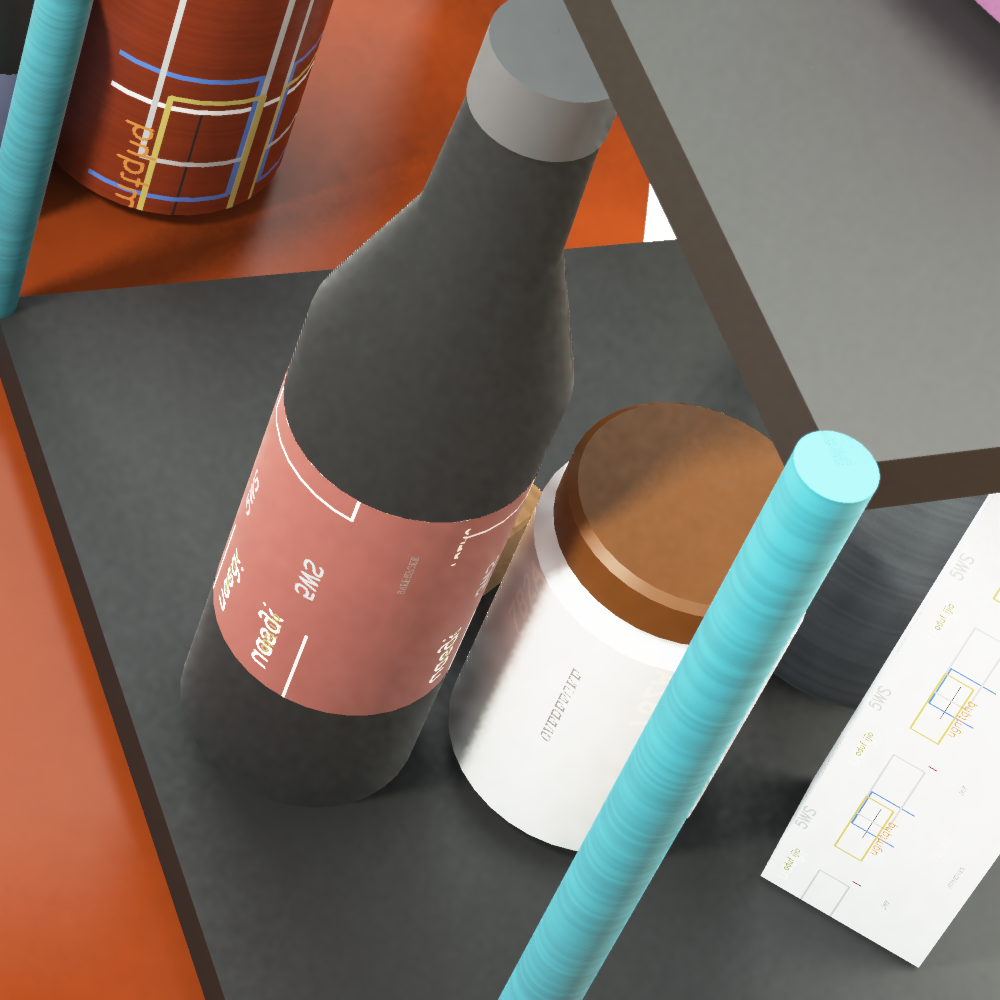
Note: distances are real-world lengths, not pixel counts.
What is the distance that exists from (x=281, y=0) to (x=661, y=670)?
223 millimetres

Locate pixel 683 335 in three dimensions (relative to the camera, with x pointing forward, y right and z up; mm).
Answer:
(965, 51, 46)

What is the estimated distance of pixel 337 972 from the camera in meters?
0.807

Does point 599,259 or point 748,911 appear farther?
point 599,259

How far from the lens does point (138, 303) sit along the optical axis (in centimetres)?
91.7

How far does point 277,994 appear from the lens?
0.799 meters

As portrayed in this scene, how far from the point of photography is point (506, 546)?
871 mm

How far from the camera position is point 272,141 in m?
0.947

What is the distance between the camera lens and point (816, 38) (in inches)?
22.46

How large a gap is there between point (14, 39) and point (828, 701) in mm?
270

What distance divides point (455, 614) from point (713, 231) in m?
0.259

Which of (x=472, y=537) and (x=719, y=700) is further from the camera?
(x=472, y=537)

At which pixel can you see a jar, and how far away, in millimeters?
(604,609), 781 millimeters

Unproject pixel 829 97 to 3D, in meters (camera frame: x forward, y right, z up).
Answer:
(0.562, 0.054, 0.066)

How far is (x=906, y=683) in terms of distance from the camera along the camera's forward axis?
0.789m

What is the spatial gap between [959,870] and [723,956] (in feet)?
0.204

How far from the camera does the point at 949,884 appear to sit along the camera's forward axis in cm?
82.7

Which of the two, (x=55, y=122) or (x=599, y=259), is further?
(x=599, y=259)
